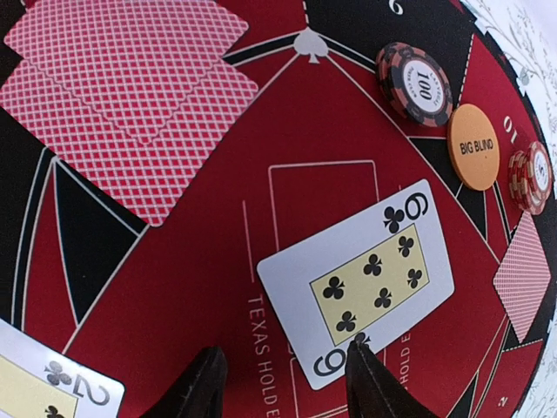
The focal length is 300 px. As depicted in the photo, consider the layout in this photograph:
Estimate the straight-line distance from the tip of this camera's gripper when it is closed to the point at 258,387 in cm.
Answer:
2.3

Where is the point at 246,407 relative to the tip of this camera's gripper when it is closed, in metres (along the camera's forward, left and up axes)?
(0.007, 0.015, -0.028)

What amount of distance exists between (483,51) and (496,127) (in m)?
0.056

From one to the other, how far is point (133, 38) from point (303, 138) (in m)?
0.076

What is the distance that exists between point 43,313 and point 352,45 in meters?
0.166

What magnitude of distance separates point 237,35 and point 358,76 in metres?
0.054

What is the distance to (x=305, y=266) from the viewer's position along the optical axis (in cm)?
10.8

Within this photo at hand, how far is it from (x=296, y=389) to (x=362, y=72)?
13.8 cm

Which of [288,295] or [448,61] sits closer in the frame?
[288,295]

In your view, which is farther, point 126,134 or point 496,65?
point 496,65

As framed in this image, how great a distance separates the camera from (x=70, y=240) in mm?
83

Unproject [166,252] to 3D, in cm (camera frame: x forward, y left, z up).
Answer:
(9.4, 3.8, -1.5)

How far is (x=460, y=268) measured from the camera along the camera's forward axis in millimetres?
135

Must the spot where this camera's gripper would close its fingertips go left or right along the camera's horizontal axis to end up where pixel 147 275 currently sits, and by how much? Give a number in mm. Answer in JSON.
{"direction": "left", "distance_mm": 46}

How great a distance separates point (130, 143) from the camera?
90 mm

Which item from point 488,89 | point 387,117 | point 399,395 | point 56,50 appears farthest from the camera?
point 488,89

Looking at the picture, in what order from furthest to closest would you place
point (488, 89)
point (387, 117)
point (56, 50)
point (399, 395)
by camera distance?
point (488, 89) > point (387, 117) > point (56, 50) > point (399, 395)

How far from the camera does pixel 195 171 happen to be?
0.097m

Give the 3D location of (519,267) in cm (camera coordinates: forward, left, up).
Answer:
(15.7, -16.6, -4.2)

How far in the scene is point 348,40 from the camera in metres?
0.117

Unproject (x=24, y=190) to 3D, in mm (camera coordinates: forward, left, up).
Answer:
(78, 90, 6)

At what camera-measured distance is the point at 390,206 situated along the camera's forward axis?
0.120 m

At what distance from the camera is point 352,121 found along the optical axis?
0.379 feet

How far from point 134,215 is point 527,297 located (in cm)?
25.5

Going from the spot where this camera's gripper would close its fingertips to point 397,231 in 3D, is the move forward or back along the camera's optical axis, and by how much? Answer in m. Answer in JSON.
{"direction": "forward", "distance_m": 0.028}

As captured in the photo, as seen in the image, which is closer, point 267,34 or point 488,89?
point 267,34

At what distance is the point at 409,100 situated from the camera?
11.4 centimetres
